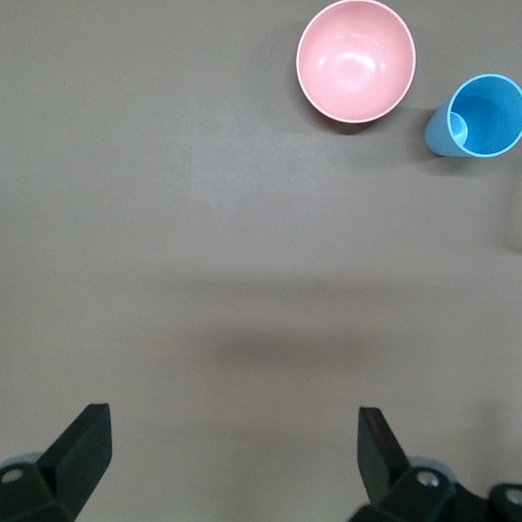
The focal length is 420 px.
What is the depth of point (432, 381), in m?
0.58
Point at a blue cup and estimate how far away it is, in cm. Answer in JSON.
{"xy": [482, 122], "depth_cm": 50.3}
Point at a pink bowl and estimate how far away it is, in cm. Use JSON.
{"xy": [356, 51], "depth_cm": 51.1}
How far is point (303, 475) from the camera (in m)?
0.60
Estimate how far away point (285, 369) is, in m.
0.58
